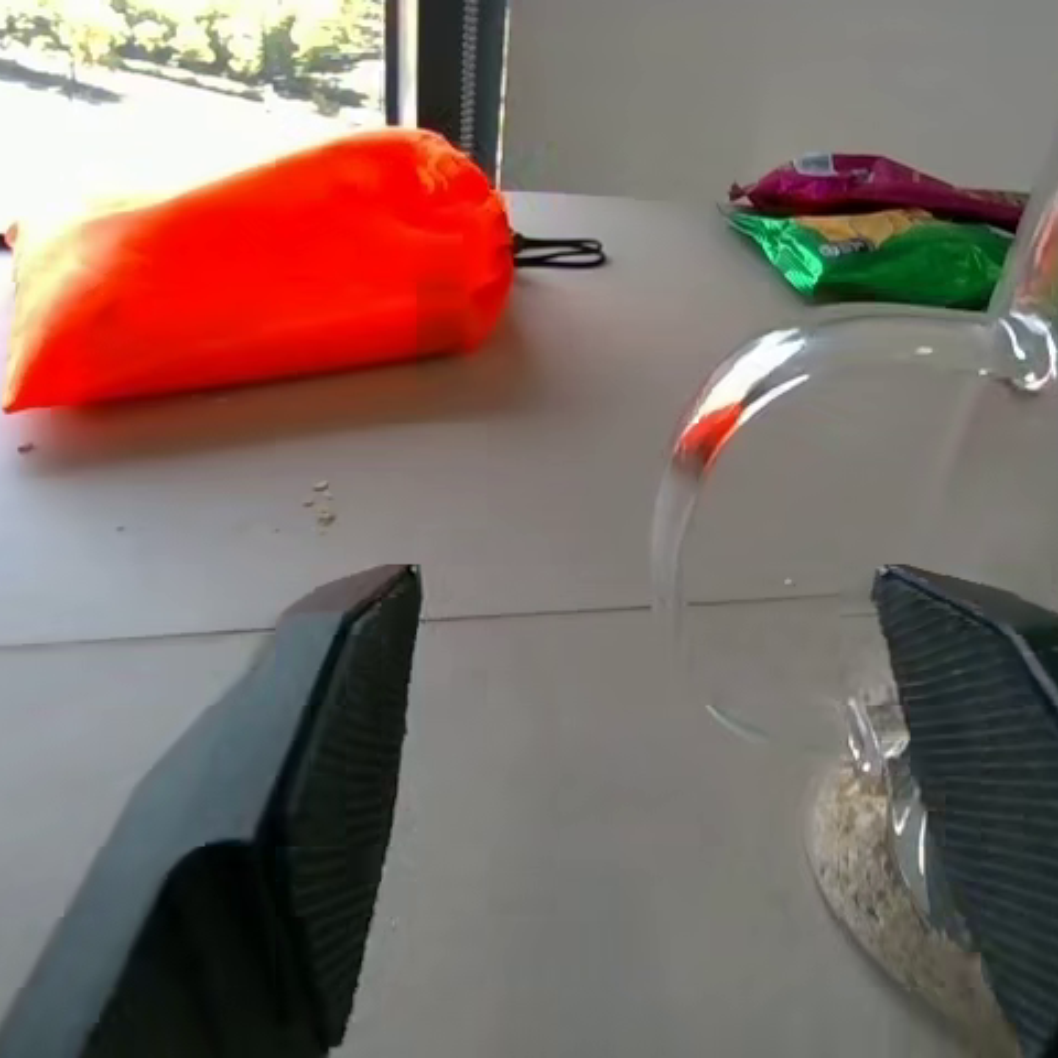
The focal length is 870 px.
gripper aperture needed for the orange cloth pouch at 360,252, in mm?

It measures about 58 mm.

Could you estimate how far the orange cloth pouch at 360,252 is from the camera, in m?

It's 0.253 m away.

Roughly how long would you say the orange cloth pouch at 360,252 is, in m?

I make the orange cloth pouch at 360,252 about 0.154 m.

